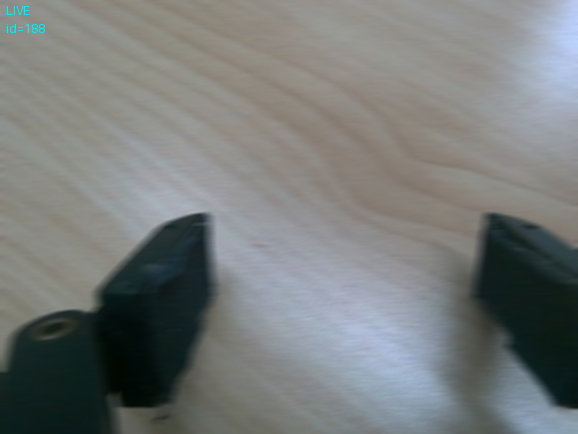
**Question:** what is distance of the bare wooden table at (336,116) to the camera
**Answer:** 13.8cm.

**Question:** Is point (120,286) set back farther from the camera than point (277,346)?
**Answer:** No.

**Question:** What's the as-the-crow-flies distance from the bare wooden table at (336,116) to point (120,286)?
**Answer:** 9.7cm.

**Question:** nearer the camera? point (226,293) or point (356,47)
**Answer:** Point (226,293).

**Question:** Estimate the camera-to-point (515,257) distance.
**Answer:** 7.5cm.

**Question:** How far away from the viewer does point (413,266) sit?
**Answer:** 11.1cm.

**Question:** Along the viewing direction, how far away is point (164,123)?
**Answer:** 13.8cm.

